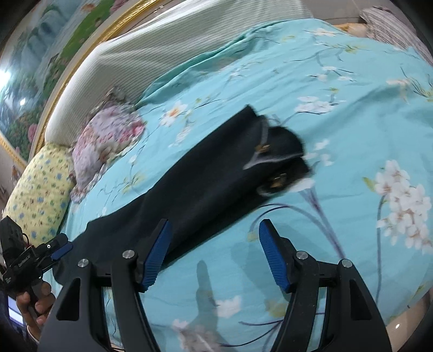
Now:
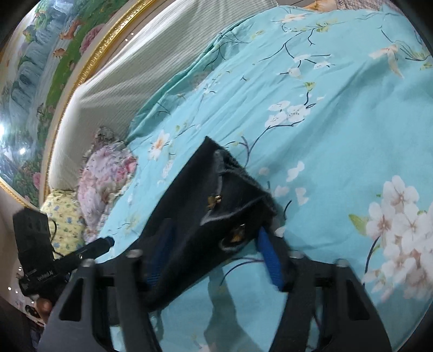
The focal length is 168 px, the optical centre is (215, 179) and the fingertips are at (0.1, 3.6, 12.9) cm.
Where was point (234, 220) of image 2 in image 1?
[278, 165]
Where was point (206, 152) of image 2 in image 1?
[245, 116]
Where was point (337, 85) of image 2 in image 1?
[358, 95]
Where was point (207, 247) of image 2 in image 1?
[247, 192]
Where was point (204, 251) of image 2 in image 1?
[242, 194]
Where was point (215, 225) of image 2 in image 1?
[263, 168]
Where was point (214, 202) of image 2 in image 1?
[262, 149]
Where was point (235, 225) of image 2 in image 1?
[275, 174]
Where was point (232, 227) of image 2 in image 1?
[272, 176]
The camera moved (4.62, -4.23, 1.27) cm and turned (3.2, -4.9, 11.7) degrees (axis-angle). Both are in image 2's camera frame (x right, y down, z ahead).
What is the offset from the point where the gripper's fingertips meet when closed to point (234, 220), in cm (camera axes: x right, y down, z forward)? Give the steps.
Match in image 1: (278, 165)
Lens distortion: small
Without the rotation = (278, 165) rotated by (-3.2, 4.9, -11.7) degrees = (291, 160)
Parallax in y = 160 - 220 = -60 px
Pixels from centre = 160 - 179 = -19 px
Depth = (focal length · move down - pixels from centre · move ahead) / parallax = (168 · (-4.23) - (-19) · 1.27) / (-60) = (-710.64 - (-24.13)) / (-60) = -686.51 / (-60) = 11.4 cm
Right of the camera = (x - centre x) · depth / focal length = (234 - 215) · 11.4 / 168 = 1.3 cm
Down from the camera = (y - centre y) · depth / focal length = (220 - 179) · 11.4 / 168 = 2.8 cm
From the fingertips = (right, down, depth) - fingertips = (1.3, 2.8, 11.4) - (0.1, 3.6, 12.9) = (1.2, -0.8, -1.5) cm
Between the fingers? maybe
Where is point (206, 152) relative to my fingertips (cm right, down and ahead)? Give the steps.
Match in image 1: (245, 116)
Lens distortion: small
Without the rotation = (245, 116) rotated by (-3.2, 4.9, -11.7) degrees = (247, 119)
Parallax in x = 247 - 206 = 41 px
Pixels from centre = 247 - 215 = 32 px
Depth = (focal length · move right - pixels from centre · move ahead) / parallax = (168 · 4.62 - 32 · 1.27) / 41 = (776.16 - 40.64) / 41 = 735.52 / 41 = 17.9 cm
Right of the camera = (x - centre x) · depth / focal length = (206 - 215) · 17.9 / 168 = -1.0 cm
Down from the camera = (y - centre y) · depth / focal length = (152 - 179) · 17.9 / 168 = -2.9 cm
From the fingertips = (right, down, depth) - fingertips = (-1.0, -2.9, 17.9) - (0.1, 3.6, 12.9) = (-1.1, -6.5, 5.0) cm
Between the fingers? no
